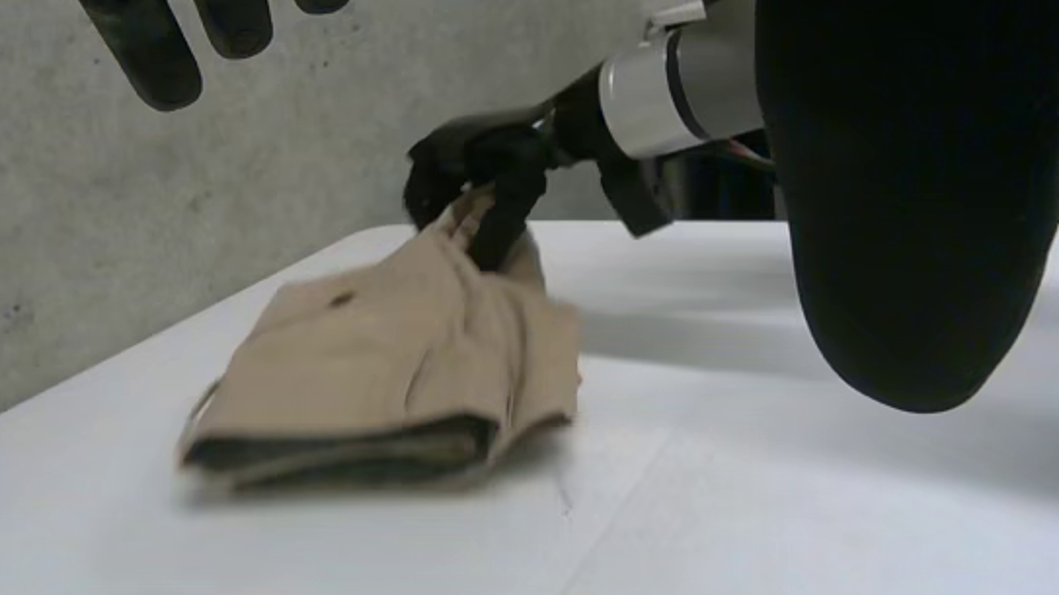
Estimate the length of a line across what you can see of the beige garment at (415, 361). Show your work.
Actual size ≈ 22.8 cm
Edge pixels: (197, 469), (545, 297)
Size in pixels = sqrt((545 - 197)^2 + (469 - 297)^2) = 388 px
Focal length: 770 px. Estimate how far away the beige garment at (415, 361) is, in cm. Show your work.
Depth = focal length * actual size / size in pixels = 770 * 22.8 / 388 = 45.2 cm
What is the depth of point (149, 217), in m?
0.75
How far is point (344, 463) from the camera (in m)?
0.45
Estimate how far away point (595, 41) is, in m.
1.48
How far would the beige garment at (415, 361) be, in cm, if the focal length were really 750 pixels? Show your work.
Depth = focal length * actual size / size in pixels = 750 * 22.8 / 388 = 44.1 cm
